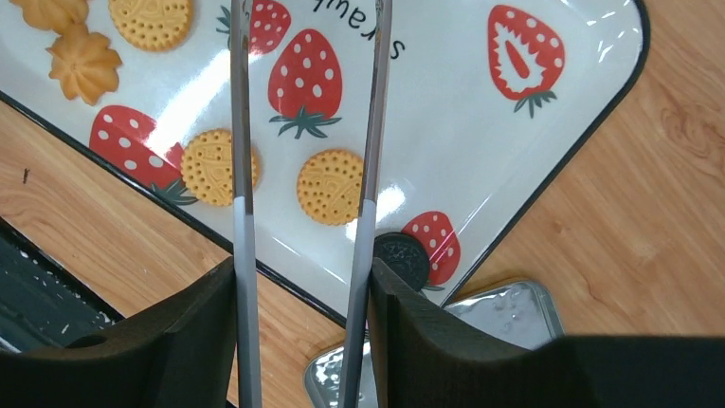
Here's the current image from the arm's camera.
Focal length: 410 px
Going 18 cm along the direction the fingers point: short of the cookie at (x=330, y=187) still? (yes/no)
no

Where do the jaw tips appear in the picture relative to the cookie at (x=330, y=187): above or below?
below

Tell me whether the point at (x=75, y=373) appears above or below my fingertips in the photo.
below

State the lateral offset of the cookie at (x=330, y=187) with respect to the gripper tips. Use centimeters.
right by 1.2 cm

